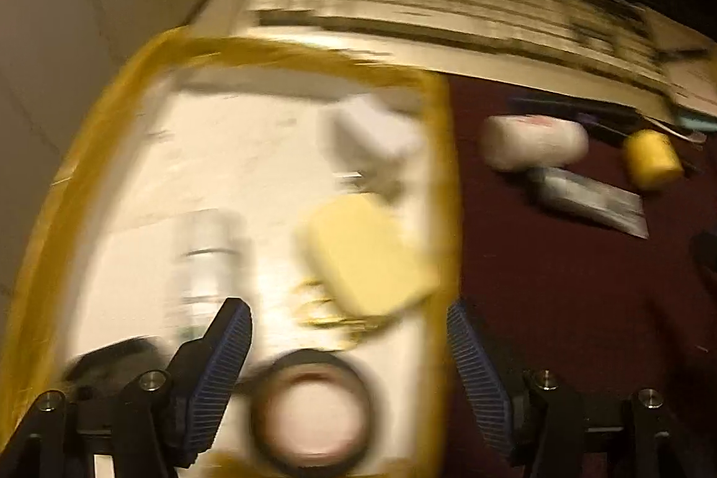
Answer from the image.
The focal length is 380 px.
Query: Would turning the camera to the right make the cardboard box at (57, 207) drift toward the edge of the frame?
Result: Yes.
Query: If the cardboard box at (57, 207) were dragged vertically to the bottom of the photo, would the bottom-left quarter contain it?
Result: Yes.
